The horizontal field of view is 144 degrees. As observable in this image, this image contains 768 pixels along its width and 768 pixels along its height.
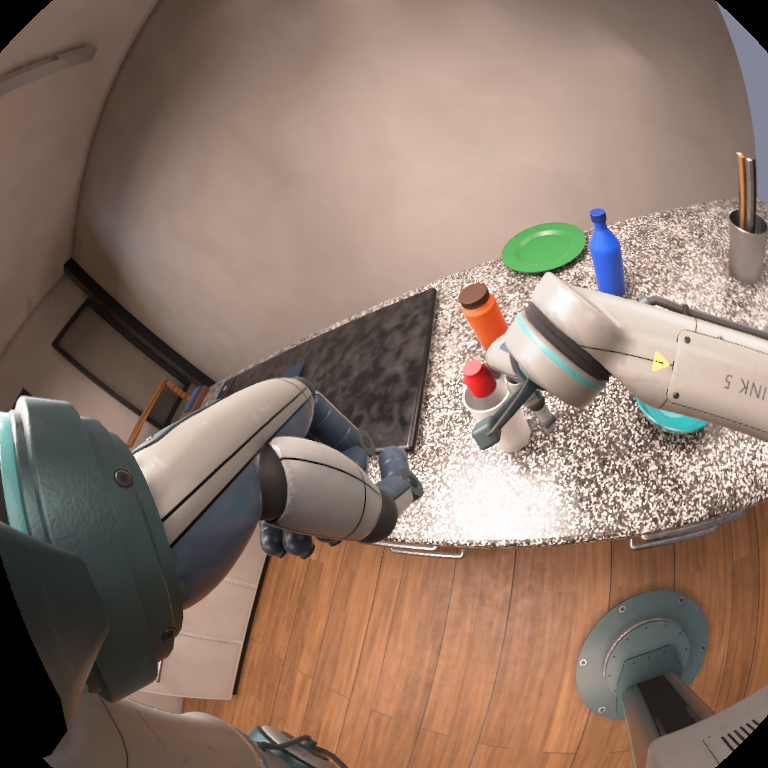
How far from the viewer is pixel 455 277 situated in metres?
0.91

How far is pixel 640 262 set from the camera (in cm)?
50.6

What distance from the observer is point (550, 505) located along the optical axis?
1.302 feet

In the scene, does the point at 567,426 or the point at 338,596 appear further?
the point at 338,596

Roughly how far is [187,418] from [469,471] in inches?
20.23

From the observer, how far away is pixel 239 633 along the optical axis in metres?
1.44

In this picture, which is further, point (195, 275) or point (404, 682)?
point (195, 275)

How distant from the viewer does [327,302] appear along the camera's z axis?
1.55m

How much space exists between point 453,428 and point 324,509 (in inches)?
21.33

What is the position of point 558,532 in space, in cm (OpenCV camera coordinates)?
(25.8, 22.0, 36.4)

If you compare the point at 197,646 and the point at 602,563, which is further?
the point at 197,646

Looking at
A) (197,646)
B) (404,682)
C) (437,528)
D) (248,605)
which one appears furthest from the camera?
(248,605)

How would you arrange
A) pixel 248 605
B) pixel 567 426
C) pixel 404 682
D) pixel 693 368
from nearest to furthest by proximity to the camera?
pixel 693 368, pixel 567 426, pixel 404 682, pixel 248 605

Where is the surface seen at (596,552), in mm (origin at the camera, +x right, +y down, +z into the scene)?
(848, 672, 882)

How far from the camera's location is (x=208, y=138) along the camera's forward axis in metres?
0.84

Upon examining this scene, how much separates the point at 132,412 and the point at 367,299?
2.23 m

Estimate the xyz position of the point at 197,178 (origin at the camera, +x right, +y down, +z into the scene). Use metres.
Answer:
(-0.863, -0.951, 1.002)

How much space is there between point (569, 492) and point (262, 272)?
159.1 centimetres

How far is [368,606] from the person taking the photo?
4.262ft

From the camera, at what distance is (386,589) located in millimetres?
1315

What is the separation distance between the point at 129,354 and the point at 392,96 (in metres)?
2.64

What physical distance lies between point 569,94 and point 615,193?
1.347 ft

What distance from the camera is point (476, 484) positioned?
49.7 centimetres
